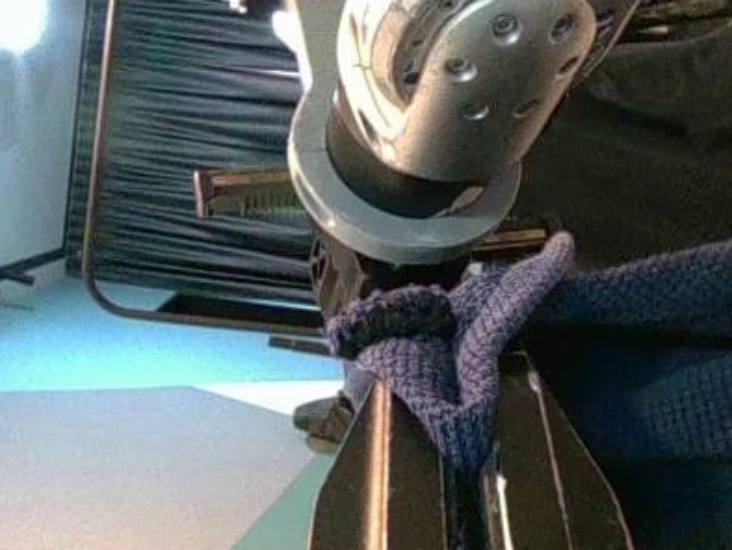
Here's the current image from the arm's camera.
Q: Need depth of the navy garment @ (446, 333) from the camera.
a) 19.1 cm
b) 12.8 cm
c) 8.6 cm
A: c
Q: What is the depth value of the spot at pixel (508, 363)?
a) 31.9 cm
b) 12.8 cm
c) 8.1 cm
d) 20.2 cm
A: c
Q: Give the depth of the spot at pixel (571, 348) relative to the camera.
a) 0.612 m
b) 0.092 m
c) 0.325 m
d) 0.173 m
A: b
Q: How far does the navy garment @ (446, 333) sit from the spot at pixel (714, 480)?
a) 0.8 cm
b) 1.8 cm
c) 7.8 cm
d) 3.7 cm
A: d
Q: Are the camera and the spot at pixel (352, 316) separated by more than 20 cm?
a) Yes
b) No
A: b
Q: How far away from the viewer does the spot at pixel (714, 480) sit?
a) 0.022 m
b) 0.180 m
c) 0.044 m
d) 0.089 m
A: d
